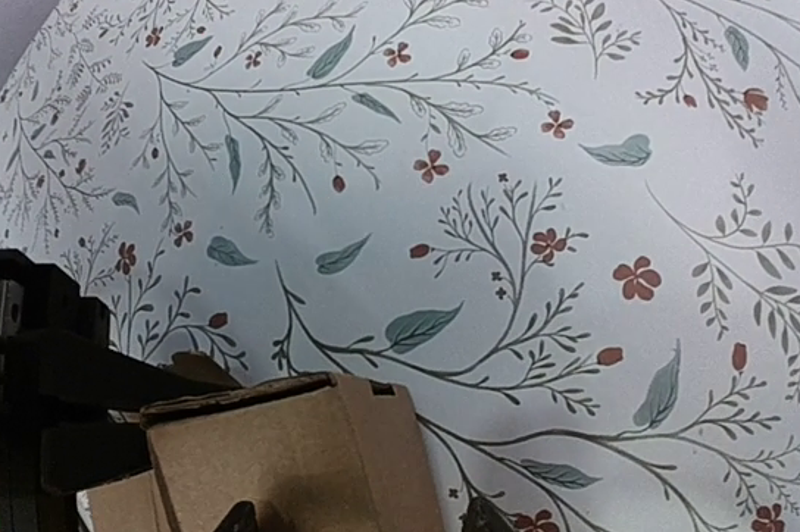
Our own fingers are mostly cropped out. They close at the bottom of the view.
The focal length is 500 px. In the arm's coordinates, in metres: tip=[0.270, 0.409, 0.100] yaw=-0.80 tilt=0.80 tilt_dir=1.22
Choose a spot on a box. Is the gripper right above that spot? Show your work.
Box: pixel (324, 450)
Spot straight below the gripper: (359, 522)
Gap right in the image ≈ -0.005 m
Gap up in the image ≈ 0.016 m
Image right, in the arm's axes = (cos(yaw), sin(yaw)) = (cos(-0.80), sin(-0.80)) = (0.697, -0.717)
Image up, in the arm's axes = (-sin(yaw), cos(yaw)) = (0.717, 0.697)
Move = gap right · image right + gap up · image up = -0.005 · (0.697, -0.717) + 0.016 · (0.717, 0.697) = (0.008, 0.015) m
New position = tip + move = (0.270, 0.409) + (0.008, 0.015) = (0.278, 0.424) m
Distance to move = √(0.008² + 0.015²) = 0.017 m
Lined up (within 0.02 m)? 0.017 < 0.02, so yes
